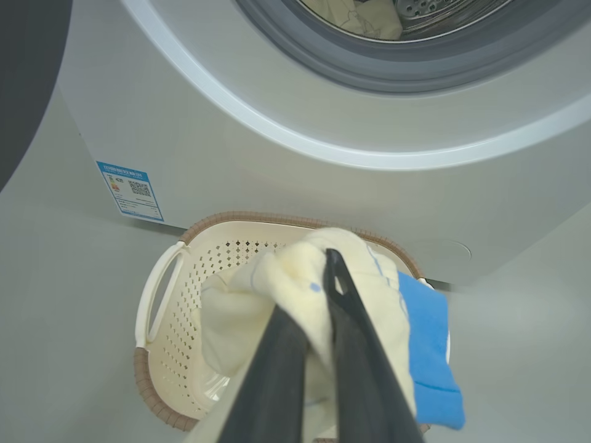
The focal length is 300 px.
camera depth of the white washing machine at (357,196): 362 mm.
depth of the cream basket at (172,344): 348 mm.
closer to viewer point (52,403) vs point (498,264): Point (52,403).
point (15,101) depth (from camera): 193 mm.
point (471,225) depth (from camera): 372 mm.
